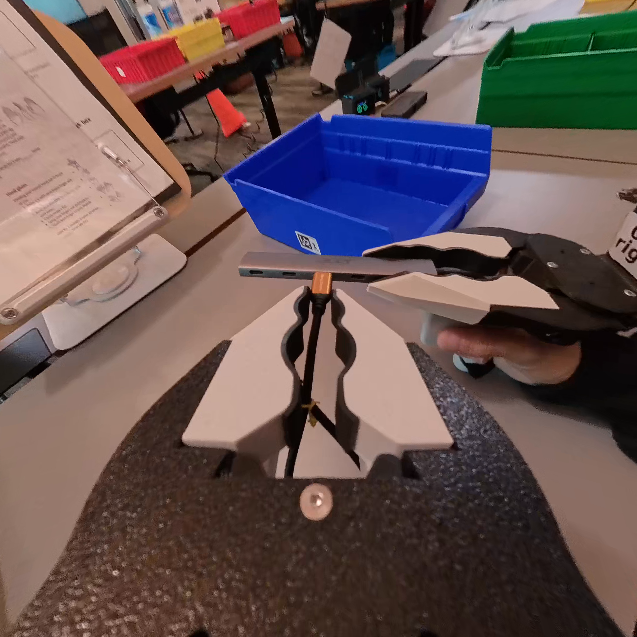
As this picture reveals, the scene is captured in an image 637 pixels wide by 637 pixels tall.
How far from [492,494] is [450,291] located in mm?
111

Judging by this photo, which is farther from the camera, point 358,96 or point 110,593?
point 358,96

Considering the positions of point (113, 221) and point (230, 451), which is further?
point (113, 221)

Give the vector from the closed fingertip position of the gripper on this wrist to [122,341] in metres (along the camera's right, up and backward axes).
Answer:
(-0.276, -0.046, -0.223)

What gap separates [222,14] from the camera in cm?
162.4

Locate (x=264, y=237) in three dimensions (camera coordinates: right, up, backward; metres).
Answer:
(-0.092, 0.138, -0.454)

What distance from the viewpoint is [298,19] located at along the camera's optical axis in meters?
3.957

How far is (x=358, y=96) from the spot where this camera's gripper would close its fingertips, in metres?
0.698

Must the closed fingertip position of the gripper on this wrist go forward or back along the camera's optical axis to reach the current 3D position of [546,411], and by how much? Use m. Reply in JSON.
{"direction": "forward", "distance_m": 0.070}

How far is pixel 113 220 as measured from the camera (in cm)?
33.0

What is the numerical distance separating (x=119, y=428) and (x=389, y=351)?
337 millimetres

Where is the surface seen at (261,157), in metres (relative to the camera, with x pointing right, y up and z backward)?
(-0.087, 0.249, -0.412)

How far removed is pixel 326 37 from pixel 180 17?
153.1 cm

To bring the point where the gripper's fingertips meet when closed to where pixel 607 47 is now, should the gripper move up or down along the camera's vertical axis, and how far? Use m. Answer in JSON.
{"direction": "up", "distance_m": 0.490}

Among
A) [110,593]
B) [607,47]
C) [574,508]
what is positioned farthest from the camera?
[607,47]

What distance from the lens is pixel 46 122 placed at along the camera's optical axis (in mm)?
296

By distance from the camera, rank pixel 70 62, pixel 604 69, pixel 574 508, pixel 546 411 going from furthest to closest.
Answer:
pixel 604 69 → pixel 70 62 → pixel 546 411 → pixel 574 508

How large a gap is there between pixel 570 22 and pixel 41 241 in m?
0.930

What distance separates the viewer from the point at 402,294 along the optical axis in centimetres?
15.1

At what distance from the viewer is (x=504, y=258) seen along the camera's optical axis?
171 mm

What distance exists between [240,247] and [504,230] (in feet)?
1.224

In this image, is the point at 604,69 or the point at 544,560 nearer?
the point at 544,560

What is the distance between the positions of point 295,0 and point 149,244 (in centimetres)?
536.7

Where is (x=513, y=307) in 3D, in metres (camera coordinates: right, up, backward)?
(0.103, 0.006, -0.142)

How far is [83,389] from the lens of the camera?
0.338 metres

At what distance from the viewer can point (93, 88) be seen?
0.318 metres

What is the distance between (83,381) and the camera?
1.135 ft
